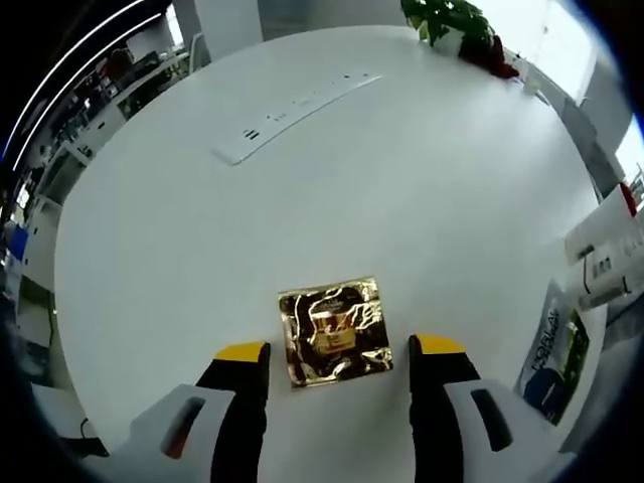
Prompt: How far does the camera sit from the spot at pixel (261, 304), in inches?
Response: 5.2 inches.

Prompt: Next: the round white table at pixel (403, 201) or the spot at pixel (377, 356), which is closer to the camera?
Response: The spot at pixel (377, 356).

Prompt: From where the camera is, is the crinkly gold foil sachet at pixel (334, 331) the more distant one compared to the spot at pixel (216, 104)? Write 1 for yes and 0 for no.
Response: 0

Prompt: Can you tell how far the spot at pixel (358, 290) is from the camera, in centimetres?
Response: 13.4 centimetres.

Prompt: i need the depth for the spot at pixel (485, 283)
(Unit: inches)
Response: 5.1 inches.

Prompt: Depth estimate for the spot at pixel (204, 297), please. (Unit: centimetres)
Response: 13.6 centimetres.

